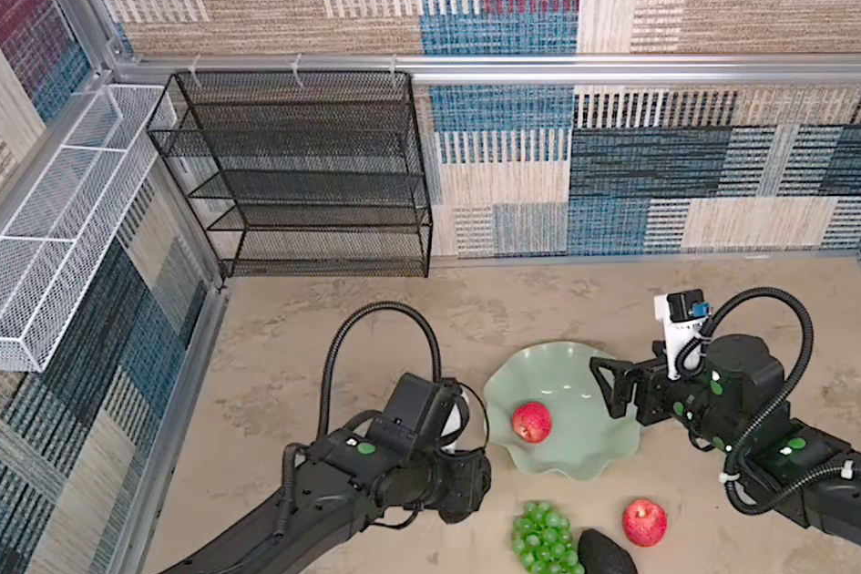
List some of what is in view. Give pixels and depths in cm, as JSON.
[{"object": "green grape bunch", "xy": [546, 547], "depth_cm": 86.8}, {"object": "black wire shelf rack", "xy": [291, 174], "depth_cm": 112.9}]
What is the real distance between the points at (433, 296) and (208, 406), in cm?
39.4
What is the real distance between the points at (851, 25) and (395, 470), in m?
0.85
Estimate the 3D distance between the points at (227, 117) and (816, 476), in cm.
94.2
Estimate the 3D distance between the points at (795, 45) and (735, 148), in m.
0.18
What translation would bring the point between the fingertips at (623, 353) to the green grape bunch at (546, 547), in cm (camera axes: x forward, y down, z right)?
3.3, 24.4, -9.2
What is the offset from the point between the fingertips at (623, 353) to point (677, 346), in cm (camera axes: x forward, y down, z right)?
-10.6, -1.2, 4.1
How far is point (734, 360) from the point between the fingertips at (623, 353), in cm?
21.1
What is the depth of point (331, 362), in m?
0.72
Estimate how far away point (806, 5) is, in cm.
92.4
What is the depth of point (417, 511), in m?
0.73
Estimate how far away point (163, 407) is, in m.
1.11
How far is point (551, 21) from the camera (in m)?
0.94
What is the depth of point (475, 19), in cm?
92.6
